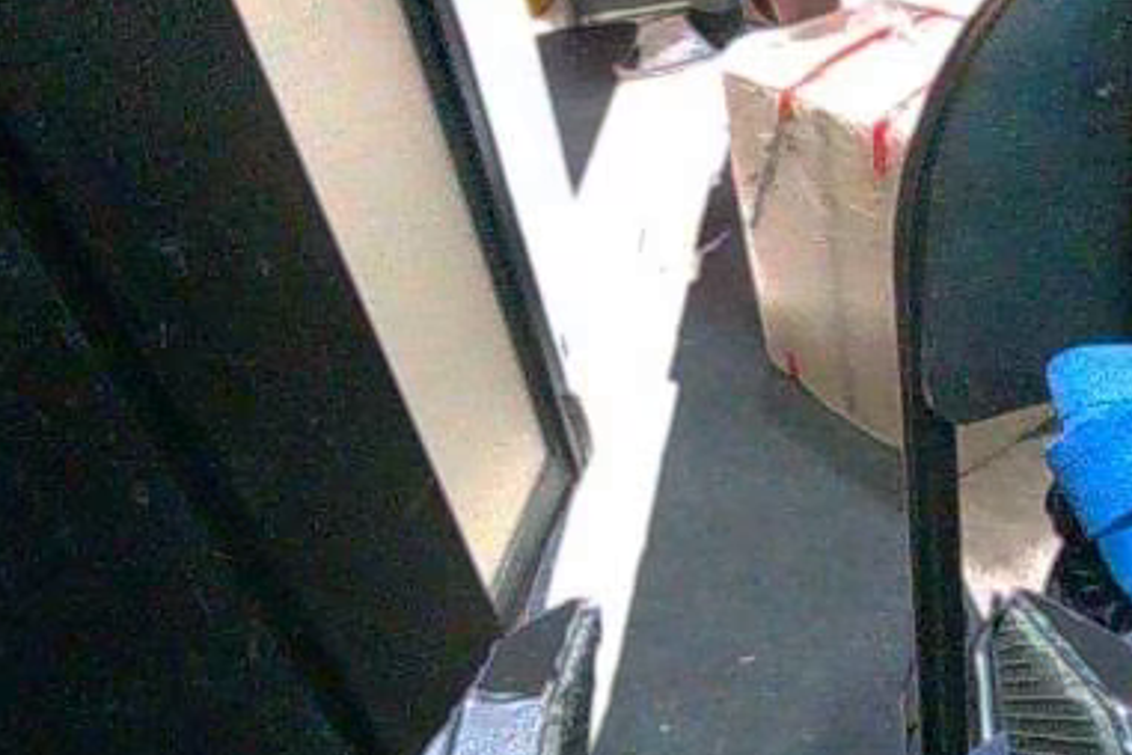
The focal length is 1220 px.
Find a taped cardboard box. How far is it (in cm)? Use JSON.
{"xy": [830, 90], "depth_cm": 102.0}
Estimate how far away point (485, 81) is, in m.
1.028
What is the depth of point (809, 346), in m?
1.231
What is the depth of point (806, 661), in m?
1.058
